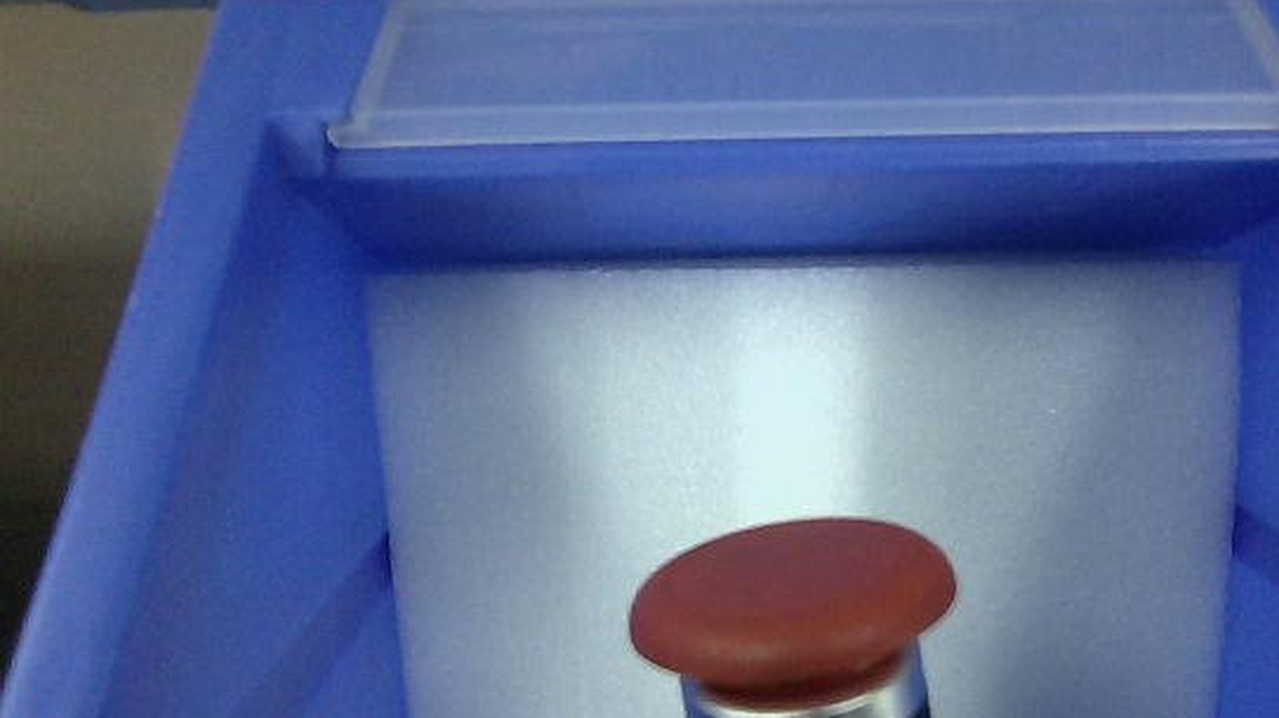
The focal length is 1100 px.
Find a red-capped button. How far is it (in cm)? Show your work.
Location: (783, 615)
Edge pixels: (632, 629), (953, 597)
Size in the image = √((953 - 632)² + (629 - 597)²) = 323 px
Real size ≈ 4.1 cm
Distance = focal length × real size / size in the image = 1100 × 4.1 / 323 = 14.0 cm
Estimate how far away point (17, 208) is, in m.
0.235
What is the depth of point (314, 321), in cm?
18.3
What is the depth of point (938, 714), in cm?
23.6
